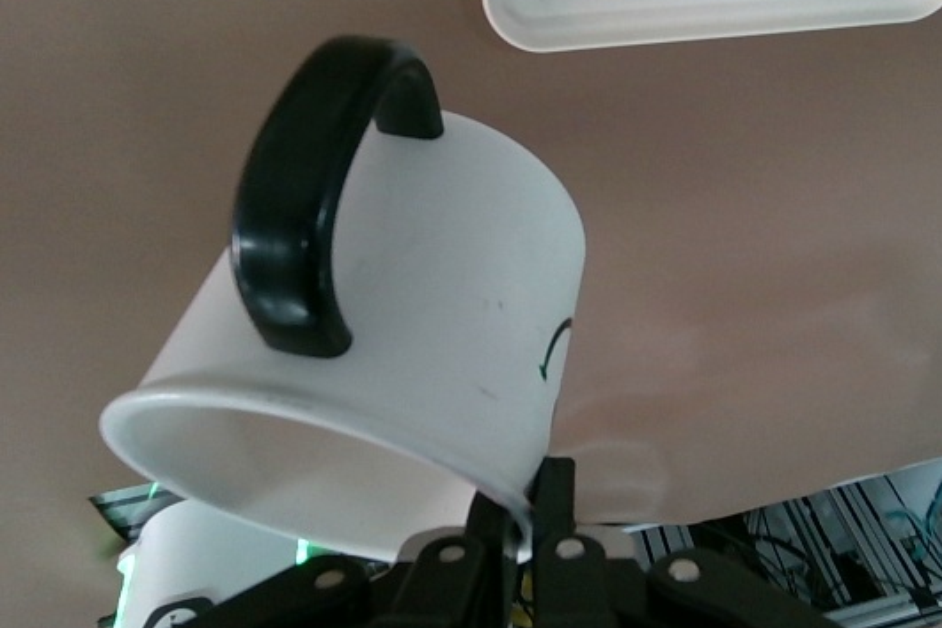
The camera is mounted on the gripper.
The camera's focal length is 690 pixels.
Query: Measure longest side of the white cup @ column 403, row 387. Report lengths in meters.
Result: 0.123 metres
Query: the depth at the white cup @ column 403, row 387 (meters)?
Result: 0.130 metres
